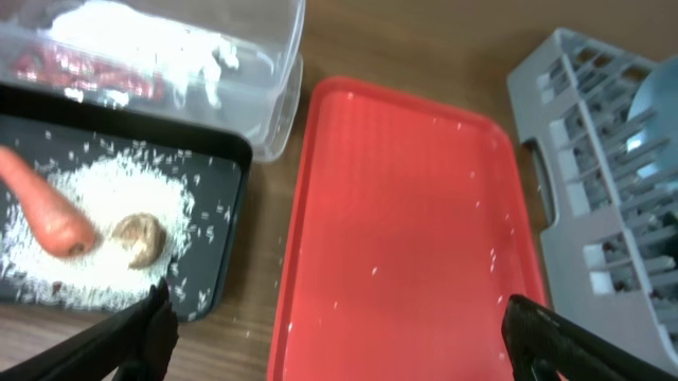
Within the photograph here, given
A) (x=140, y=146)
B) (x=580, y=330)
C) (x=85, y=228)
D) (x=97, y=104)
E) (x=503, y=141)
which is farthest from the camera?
(x=503, y=141)

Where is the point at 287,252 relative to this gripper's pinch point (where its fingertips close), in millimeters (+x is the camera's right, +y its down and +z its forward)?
(-49, 25, 240)

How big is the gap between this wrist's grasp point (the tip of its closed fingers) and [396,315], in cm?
27.4

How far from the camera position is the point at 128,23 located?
0.39 meters

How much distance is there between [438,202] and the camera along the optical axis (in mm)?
427

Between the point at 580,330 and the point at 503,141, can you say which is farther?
the point at 503,141

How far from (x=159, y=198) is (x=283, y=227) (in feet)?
0.41

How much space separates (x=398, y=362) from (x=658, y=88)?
575 millimetres

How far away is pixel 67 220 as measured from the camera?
272 mm

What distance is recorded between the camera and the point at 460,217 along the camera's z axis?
1.396 feet

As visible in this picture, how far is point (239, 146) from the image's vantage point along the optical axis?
0.35 metres

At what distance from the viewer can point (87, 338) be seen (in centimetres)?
6.7

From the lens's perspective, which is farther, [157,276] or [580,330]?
[157,276]

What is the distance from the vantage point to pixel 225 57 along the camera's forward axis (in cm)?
42.7

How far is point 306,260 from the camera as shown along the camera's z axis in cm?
34.8

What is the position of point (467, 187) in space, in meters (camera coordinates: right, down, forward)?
(0.169, -0.005, 0.451)

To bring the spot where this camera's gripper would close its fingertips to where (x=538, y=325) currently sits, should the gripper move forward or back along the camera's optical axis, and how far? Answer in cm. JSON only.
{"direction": "back", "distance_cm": 1.7}

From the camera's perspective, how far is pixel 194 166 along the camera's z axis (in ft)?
1.18

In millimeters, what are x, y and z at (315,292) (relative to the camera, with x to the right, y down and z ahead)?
(-24, 98, 335)

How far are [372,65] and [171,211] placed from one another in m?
0.35

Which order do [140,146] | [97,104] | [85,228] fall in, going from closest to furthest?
1. [85,228]
2. [97,104]
3. [140,146]

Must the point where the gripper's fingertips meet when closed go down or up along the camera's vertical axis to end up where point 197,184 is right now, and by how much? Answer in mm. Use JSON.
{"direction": "up", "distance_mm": 41}

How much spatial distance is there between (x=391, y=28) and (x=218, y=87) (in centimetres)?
32.6

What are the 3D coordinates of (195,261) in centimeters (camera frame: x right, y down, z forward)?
(-13.3, 6.5, 31.7)

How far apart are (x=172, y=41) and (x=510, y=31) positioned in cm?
51.4

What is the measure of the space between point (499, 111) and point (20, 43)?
0.61 metres

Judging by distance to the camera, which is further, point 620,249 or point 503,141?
point 503,141
